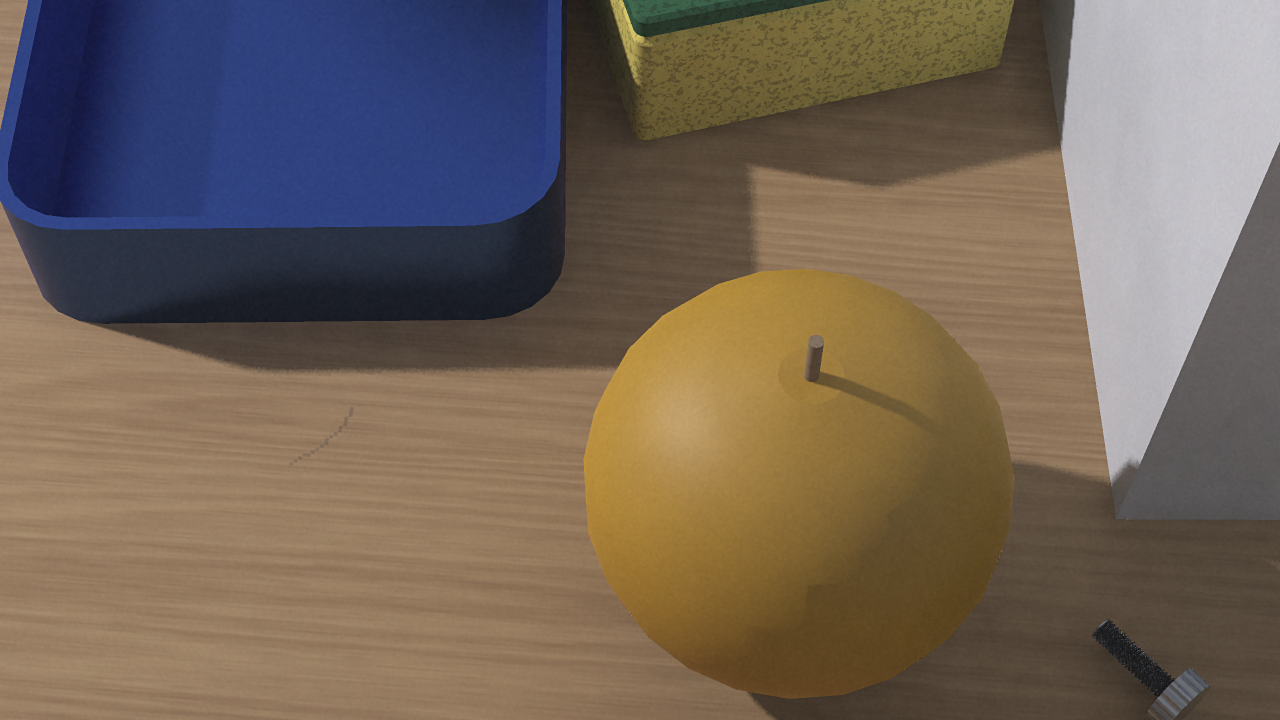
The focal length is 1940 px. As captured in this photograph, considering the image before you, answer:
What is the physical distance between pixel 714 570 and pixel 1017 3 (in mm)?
202

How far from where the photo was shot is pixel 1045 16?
45.3 cm

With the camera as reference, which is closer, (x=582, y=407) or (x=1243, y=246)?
(x=1243, y=246)

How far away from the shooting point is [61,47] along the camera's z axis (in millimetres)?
429

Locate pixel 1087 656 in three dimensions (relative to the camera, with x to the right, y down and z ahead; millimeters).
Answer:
(85, 56, 367)

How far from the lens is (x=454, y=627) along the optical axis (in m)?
0.37

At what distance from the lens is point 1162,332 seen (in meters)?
0.35

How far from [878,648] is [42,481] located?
0.17m

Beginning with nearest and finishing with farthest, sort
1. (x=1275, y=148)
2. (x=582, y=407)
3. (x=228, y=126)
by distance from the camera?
(x=1275, y=148), (x=582, y=407), (x=228, y=126)

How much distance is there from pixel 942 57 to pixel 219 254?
0.17 metres

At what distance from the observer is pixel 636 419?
32.6 centimetres

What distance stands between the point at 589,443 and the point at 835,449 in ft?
0.17

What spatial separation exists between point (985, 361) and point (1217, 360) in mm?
74

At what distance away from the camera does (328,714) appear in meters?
0.36

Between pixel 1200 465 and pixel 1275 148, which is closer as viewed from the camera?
pixel 1275 148

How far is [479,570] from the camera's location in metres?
0.38

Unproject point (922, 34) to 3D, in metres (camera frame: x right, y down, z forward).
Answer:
(0.062, -0.072, 0.429)

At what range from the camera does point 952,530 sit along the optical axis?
31.8 cm

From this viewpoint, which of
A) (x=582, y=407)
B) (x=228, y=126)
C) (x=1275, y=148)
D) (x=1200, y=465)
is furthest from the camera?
(x=228, y=126)

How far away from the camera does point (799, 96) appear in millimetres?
435

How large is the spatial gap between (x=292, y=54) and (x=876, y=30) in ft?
0.44

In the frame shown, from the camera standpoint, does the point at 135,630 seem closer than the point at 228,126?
Yes

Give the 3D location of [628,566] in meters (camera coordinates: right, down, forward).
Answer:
(-0.002, 0.035, 0.329)
